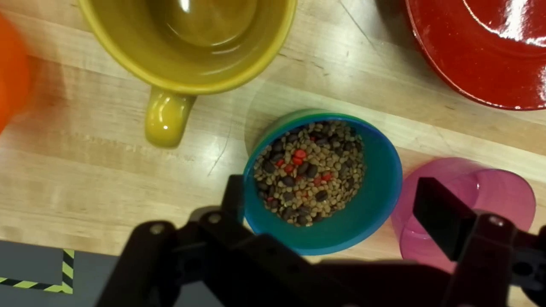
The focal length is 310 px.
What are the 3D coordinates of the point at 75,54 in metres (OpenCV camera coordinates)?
(-0.140, -0.070, 0.221)

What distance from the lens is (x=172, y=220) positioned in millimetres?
289

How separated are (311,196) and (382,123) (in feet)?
0.292

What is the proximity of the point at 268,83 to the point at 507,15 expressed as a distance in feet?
0.620

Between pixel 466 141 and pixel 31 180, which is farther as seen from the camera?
pixel 466 141

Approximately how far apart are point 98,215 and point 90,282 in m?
1.579

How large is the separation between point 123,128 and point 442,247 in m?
0.230

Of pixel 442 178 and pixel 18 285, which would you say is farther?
pixel 18 285

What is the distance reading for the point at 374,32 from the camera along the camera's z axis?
0.776 ft

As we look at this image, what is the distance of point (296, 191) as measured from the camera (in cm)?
25.6

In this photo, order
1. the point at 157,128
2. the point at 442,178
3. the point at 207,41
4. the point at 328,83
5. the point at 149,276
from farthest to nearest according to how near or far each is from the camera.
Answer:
the point at 442,178, the point at 328,83, the point at 207,41, the point at 157,128, the point at 149,276

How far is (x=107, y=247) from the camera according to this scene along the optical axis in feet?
0.962

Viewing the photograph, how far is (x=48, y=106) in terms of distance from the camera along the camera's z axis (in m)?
0.234

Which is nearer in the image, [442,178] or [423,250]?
[442,178]

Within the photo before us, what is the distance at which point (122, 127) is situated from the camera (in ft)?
0.809

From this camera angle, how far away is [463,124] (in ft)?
0.921

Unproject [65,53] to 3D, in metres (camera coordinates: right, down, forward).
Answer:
(-0.146, -0.070, 0.220)

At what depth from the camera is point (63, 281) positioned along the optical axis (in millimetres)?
1525

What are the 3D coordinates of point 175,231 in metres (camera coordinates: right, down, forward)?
(-0.034, 0.027, 0.107)

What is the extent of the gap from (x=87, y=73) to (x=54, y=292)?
178.5cm

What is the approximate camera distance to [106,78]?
23.0 cm

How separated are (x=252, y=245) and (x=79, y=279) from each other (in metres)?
1.814

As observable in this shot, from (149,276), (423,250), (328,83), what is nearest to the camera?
(149,276)
